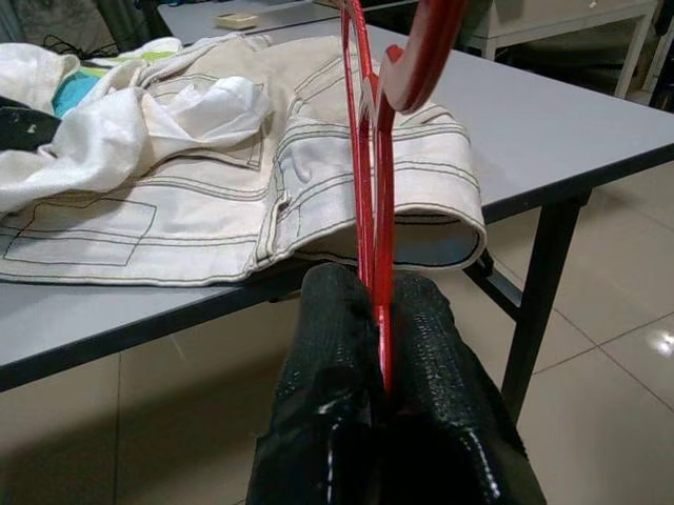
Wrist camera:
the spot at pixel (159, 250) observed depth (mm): 247
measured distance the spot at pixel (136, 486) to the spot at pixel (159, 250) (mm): 782
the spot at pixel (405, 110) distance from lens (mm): 61
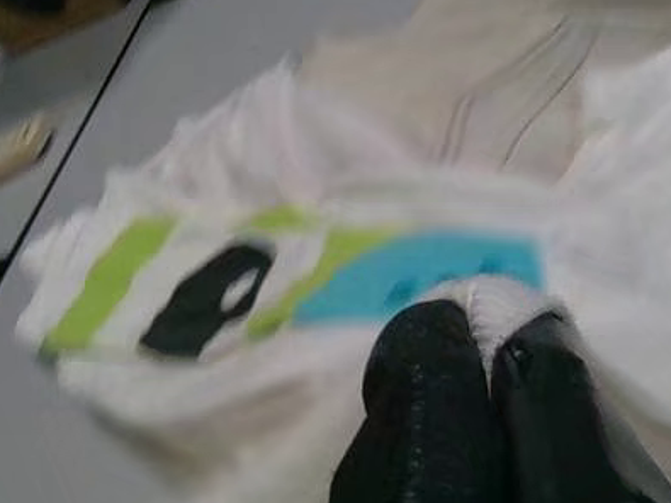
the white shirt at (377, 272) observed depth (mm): 247
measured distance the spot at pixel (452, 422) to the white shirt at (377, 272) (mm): 182
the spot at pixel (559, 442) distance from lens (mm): 59
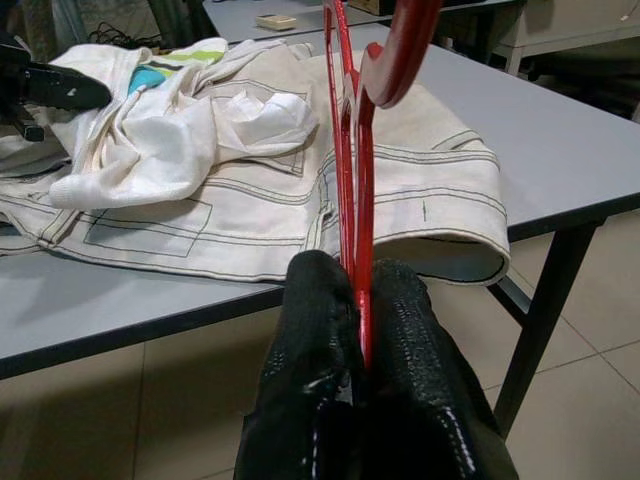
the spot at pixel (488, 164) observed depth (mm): 255
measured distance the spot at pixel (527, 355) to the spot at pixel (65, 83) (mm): 586
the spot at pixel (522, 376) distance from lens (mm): 552
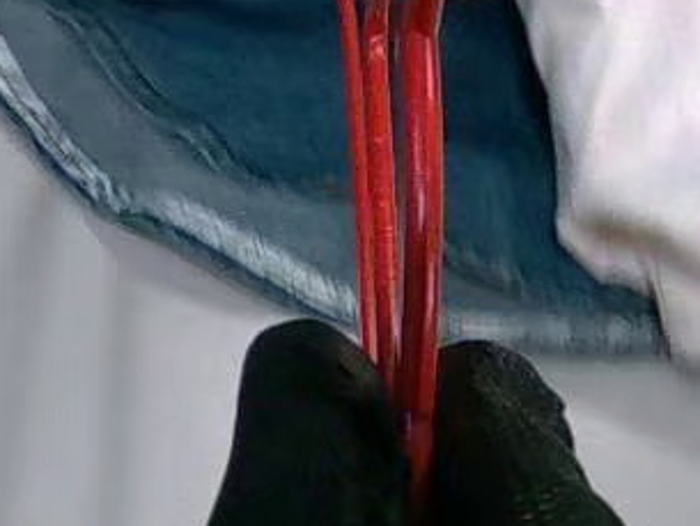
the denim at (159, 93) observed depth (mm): 282
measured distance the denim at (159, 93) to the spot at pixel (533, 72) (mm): 121
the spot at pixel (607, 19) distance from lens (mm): 274
